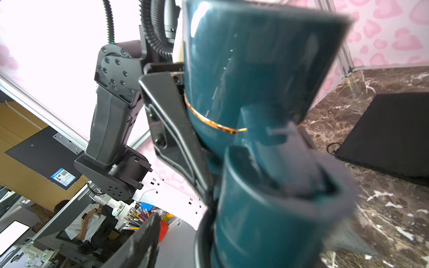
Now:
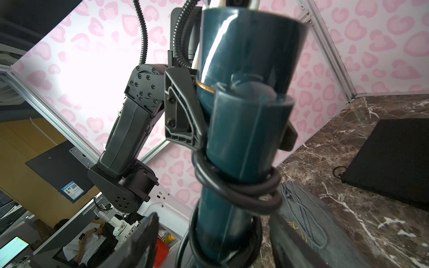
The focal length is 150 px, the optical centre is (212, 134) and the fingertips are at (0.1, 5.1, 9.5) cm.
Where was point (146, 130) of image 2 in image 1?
[128, 121]
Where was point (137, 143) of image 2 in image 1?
[120, 134]
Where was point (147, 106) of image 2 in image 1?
[123, 95]
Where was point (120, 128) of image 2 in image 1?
[98, 119]
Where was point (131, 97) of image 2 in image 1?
[103, 85]
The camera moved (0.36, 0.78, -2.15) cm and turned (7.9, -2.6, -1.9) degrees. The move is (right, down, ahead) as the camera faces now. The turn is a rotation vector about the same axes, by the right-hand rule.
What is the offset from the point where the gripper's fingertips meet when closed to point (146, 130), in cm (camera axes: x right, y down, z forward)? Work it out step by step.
In image 1: (128, 121)
Lens distortion: small
Corrected for the turn = (128, 121) rotated by (-7.9, 2.6, 1.9) degrees = (137, 139)
Disparity in x = 137 − 146 = -9 px, too small to triangulate
Estimated depth ≈ 29.2 cm
Right of the camera ≈ -13.0 cm
Down from the camera ≈ -0.7 cm
Offset = (right, down, depth) − fingertips = (-13.0, -0.7, 29.2) − (0.1, 5.1, 9.5) = (-13.1, -5.8, 19.7) cm
Between the fingers? no
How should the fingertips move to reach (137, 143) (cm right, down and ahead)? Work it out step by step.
In image 1: (120, 134)
Lens distortion: small
Corrected for the turn = (120, 134) rotated by (-7.9, 2.6, 1.9) degrees = (128, 152)
Disparity in x = 128 − 137 = -9 px, too small to triangulate
Estimated depth ≈ 29.4 cm
Right of the camera ≈ -14.9 cm
Down from the camera ≈ 1.5 cm
Offset = (right, down, depth) − fingertips = (-14.9, 1.5, 29.4) − (0.1, 5.1, 9.5) = (-15.0, -3.6, 19.9) cm
Between the fingers? no
